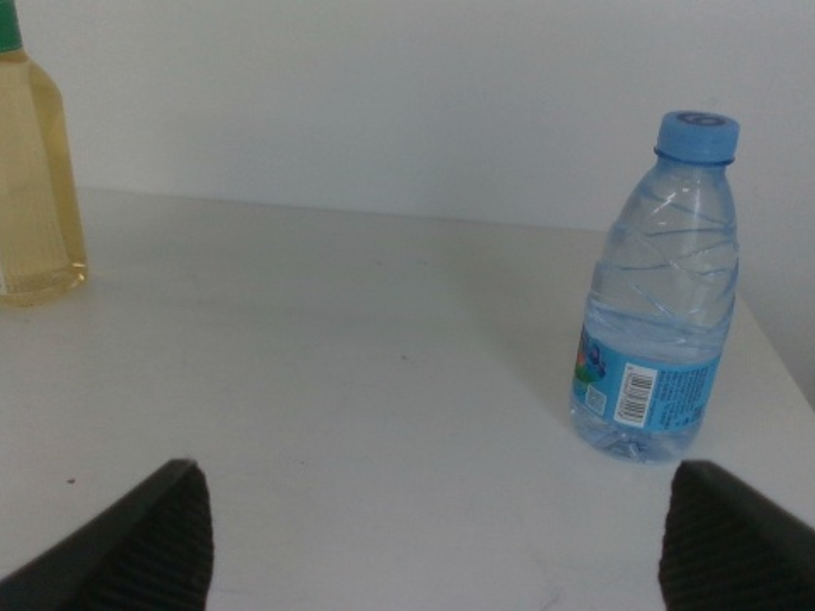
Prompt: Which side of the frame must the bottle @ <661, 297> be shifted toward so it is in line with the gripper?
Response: left

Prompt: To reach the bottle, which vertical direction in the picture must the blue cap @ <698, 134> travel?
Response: down

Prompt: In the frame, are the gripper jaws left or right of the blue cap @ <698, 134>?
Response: left

